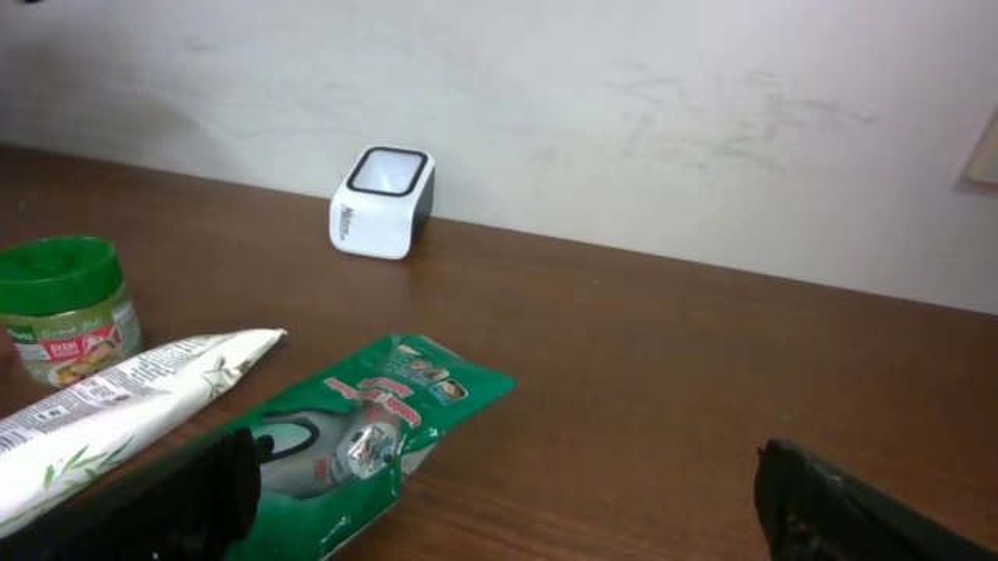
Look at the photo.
**For the green-lidded jar at pixel <67, 312>, what's the left/right correction for the gripper? Give it in centimetres. Round it.**
27 centimeters left or so.

**I'm aiming for the green packet at pixel <348, 430>: left or right from here?**
That's left.

**Tell me the along-axis distance from the gripper's tips to the green-lidded jar at pixel <67, 312>. Give it in centimetres. Round it.**
Estimated 20 centimeters.

